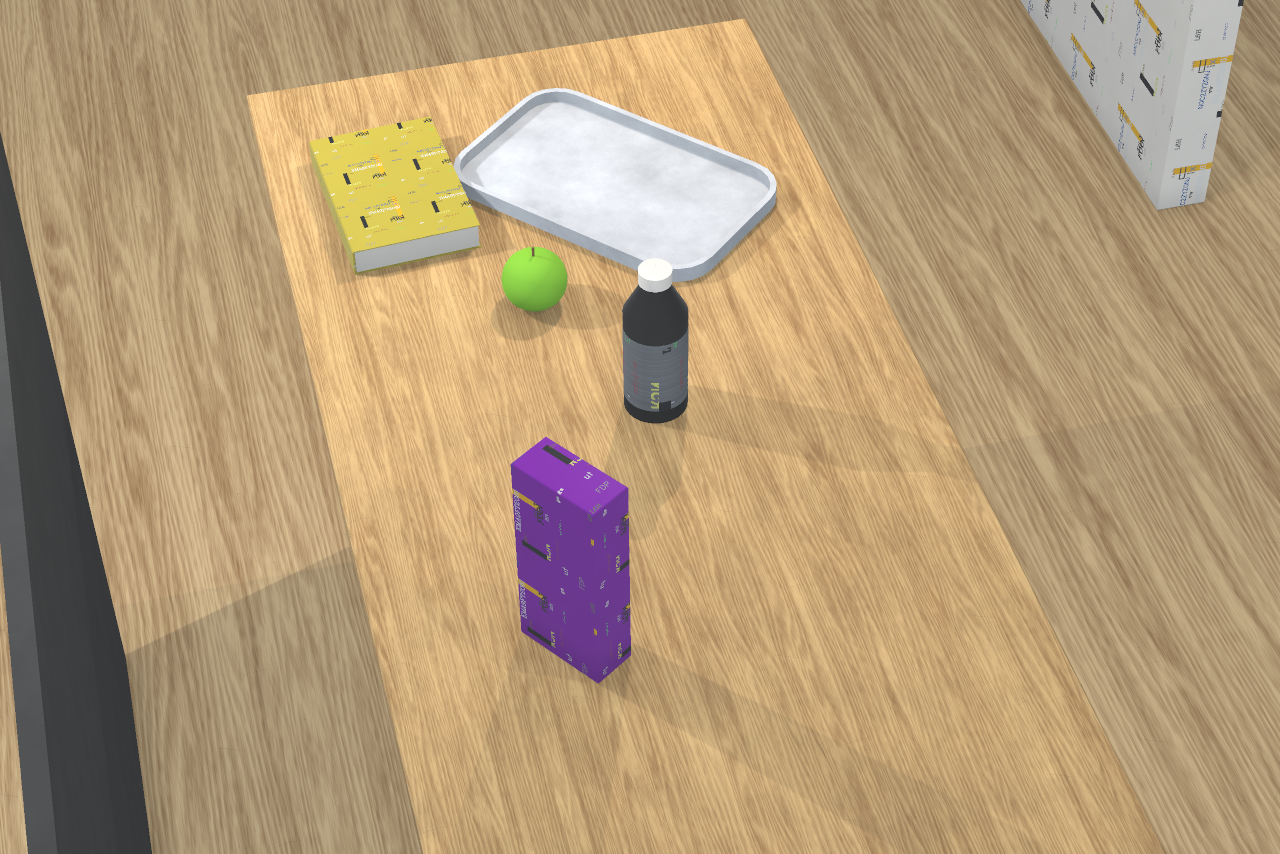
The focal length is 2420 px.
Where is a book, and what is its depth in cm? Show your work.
Pixel: (394, 195)
Endpoints: (329, 208), (459, 180)
Size in the image = √((459 - 329)² + (208 - 180)²) = 133 px
True size ≈ 13.2 cm
Distance from the camera = focal length × true size / size in the image = 2420 × 13.2 / 133 = 240.2 cm
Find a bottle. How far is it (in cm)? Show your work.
Pixel: (655, 346)
Endpoints: (623, 340), (687, 340)
Size in the image = 687 - 623 = 64 px
True size ≈ 5.6 cm
Distance from the camera = focal length × true size / size in the image = 2420 × 5.6 / 64 = 211.8 cm
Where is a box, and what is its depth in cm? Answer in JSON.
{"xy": [572, 558], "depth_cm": 188.0}
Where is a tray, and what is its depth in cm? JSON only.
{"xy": [616, 182], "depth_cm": 242.7}
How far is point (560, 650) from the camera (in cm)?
197.3
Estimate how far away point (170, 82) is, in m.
3.991
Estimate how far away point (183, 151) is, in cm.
385.7
